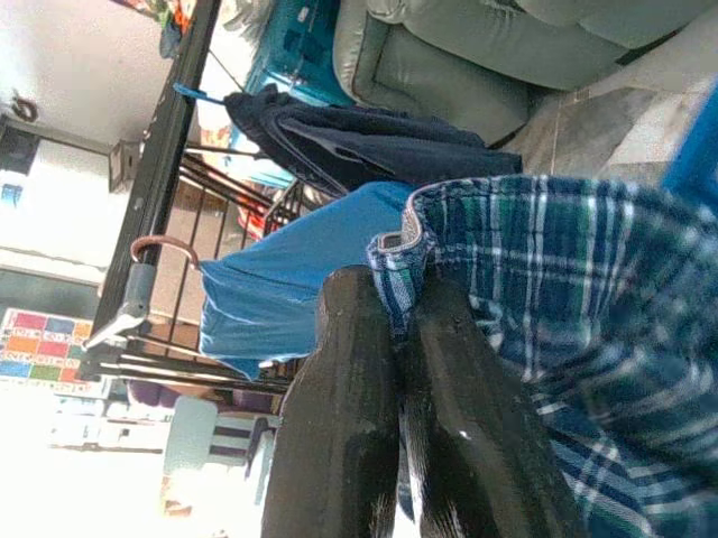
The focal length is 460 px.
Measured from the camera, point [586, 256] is 106 mm away.
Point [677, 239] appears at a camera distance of 105 mm.
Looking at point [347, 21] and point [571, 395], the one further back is point [347, 21].
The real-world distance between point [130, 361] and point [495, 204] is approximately 1094 mm.
